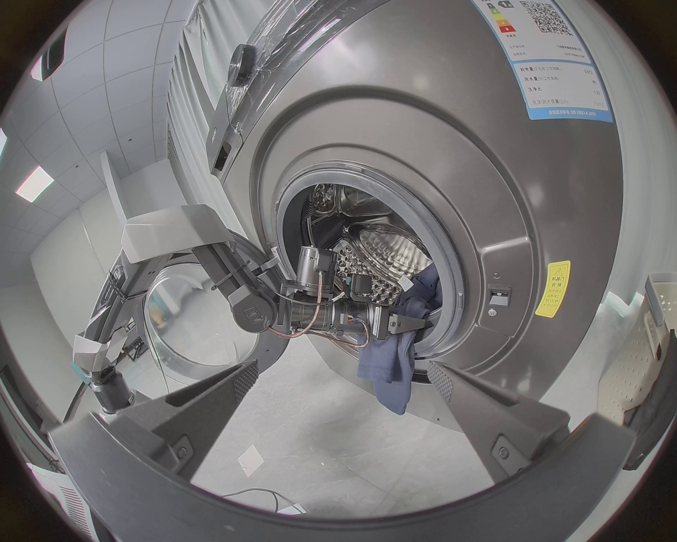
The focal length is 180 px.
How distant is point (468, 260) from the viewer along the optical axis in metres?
0.140

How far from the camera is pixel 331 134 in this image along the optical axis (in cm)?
15.4

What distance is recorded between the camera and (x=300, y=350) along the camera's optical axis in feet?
2.719

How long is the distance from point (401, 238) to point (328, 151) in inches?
15.22

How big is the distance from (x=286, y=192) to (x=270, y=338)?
34.9 centimetres

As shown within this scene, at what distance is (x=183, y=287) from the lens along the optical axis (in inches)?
13.26

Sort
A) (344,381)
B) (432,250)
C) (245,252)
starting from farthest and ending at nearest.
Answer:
1. (344,381)
2. (245,252)
3. (432,250)

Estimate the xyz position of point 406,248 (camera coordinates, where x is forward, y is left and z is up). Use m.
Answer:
(0.512, -0.196, 0.065)

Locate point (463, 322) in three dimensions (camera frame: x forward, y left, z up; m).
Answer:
(0.174, -0.136, -0.057)

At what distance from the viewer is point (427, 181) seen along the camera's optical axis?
0.130 meters

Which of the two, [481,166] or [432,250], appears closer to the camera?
[481,166]

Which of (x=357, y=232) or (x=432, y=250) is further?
(x=357, y=232)

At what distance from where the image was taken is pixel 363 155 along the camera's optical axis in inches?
5.92

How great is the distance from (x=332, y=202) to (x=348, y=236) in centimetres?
13.2

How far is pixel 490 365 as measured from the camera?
0.168 m

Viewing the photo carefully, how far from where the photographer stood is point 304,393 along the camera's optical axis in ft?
2.013

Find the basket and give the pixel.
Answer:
[635, 367]

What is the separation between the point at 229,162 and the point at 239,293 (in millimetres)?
261
